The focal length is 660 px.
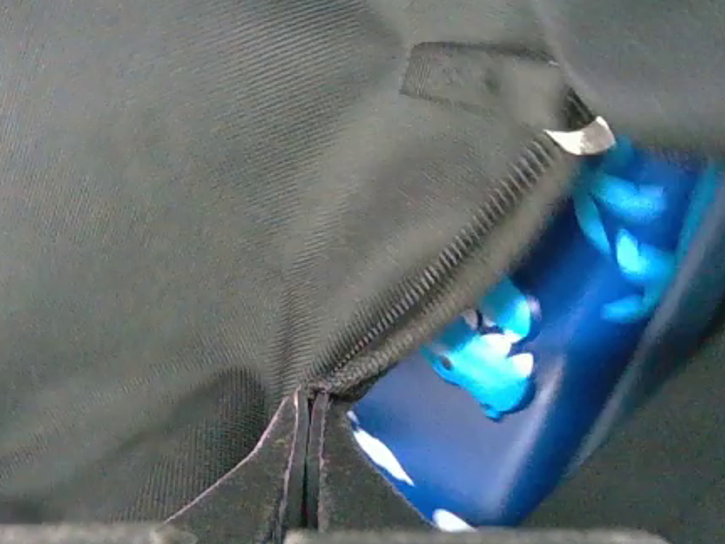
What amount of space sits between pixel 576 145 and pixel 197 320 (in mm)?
110

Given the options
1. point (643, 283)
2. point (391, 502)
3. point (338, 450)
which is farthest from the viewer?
point (643, 283)

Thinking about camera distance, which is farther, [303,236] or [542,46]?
[303,236]

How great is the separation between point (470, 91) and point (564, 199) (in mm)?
29

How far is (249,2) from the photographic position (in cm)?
15.7

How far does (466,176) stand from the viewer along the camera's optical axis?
0.138 meters

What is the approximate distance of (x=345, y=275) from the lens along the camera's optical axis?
155mm

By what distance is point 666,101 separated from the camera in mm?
115

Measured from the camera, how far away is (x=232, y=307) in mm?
178

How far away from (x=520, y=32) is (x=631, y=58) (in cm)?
2.2

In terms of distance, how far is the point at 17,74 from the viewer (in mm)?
186

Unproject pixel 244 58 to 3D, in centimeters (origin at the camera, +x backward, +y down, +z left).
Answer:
(-16.1, -5.1, 2.8)

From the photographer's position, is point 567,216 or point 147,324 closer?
point 567,216

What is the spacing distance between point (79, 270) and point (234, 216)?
0.057 m

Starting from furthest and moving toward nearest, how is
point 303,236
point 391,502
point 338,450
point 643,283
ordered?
point 303,236
point 643,283
point 338,450
point 391,502

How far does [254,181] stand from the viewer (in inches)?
6.63

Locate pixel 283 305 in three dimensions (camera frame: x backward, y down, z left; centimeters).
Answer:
(-16.8, 0.9, 2.0)

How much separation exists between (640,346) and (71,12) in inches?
6.42

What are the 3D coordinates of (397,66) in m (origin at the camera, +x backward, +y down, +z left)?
(-0.147, -0.044, -0.008)

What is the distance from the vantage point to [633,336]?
137mm

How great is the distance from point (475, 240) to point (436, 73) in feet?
0.118

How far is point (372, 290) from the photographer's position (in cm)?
14.8
